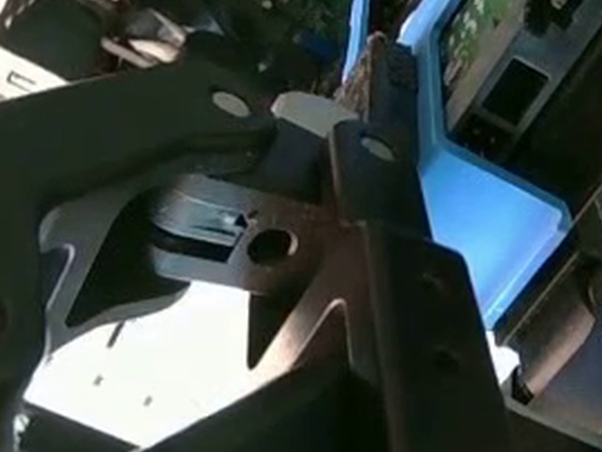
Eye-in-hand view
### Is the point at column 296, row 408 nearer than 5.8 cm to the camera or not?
no

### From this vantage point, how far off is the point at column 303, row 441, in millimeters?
76 mm

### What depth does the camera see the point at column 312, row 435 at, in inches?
3.0 in

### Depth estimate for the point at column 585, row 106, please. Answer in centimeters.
12.3 cm

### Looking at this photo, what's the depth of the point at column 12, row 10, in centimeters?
37.3 cm

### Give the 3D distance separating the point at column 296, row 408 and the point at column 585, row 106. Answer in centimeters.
6.9 cm

